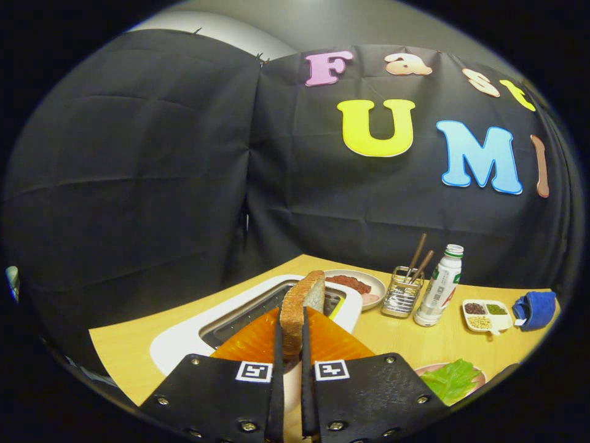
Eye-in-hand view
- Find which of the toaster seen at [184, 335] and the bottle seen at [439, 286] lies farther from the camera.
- The bottle
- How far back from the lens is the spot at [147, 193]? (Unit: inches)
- 22.6 inches
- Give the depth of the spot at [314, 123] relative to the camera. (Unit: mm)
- 797 millimeters
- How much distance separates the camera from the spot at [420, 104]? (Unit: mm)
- 548 millimeters
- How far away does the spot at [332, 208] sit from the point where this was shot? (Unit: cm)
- 80.1 centimeters
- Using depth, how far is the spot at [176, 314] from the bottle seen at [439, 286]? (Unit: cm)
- 58.7 centimeters
